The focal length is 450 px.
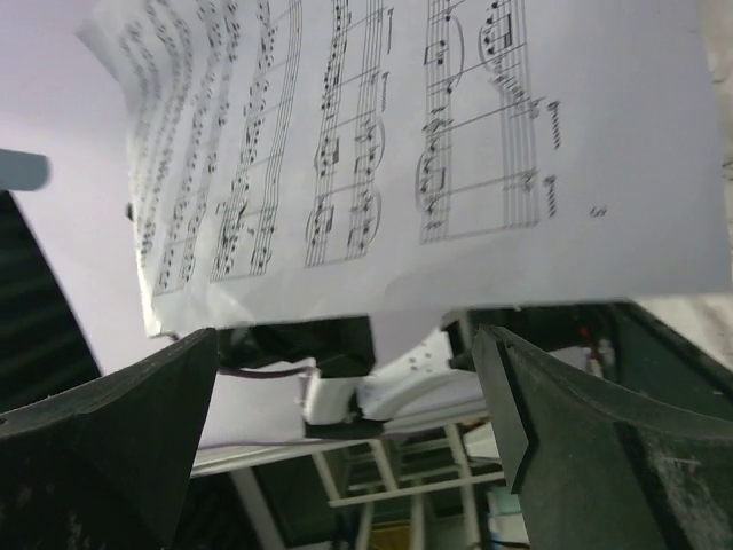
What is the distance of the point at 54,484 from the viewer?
0.233 feet

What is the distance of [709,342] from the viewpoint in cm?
24.4

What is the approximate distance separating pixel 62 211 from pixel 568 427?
2.934 ft

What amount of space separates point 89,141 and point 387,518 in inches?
117.84

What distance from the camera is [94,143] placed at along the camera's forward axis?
753mm

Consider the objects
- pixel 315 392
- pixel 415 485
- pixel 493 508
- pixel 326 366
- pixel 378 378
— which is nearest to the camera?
pixel 326 366

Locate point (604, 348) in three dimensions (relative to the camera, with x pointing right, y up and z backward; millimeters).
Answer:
(229, -69, -437)

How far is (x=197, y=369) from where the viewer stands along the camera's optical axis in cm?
12.9

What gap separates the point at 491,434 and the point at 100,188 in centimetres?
83.3

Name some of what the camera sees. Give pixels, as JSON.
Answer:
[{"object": "held sheet", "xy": [378, 149]}]

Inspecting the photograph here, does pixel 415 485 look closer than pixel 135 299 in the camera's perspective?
No

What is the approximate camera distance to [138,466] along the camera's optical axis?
9.6cm

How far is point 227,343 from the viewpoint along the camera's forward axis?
41.7cm

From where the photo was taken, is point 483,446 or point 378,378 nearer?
point 378,378

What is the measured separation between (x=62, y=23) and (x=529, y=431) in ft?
2.948

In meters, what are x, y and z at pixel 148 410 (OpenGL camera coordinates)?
(-0.050, -0.030, -0.100)

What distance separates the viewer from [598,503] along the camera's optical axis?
0.250 feet

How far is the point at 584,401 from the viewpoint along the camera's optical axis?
8.3 centimetres
